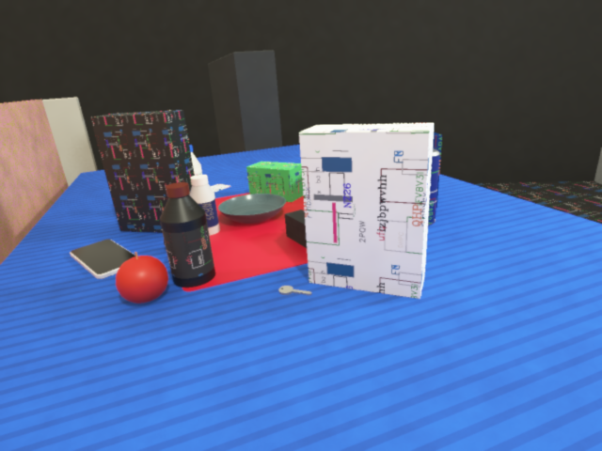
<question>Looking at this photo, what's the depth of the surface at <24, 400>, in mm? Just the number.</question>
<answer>359</answer>
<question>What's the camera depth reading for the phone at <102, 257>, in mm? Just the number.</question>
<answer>634</answer>
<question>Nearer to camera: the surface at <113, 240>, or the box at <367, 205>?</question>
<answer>box at <367, 205></answer>
